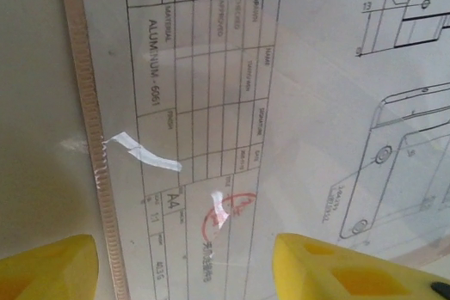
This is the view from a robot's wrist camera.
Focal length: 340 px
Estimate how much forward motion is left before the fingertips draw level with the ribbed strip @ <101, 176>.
0.2 inches
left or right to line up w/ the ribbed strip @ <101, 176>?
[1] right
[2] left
2
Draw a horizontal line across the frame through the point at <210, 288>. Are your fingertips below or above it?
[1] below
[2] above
2
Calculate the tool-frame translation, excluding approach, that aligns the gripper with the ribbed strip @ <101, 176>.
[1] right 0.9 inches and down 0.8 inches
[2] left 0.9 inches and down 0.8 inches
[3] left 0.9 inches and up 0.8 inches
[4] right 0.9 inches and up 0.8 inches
3
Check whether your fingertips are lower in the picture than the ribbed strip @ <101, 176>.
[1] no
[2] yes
2
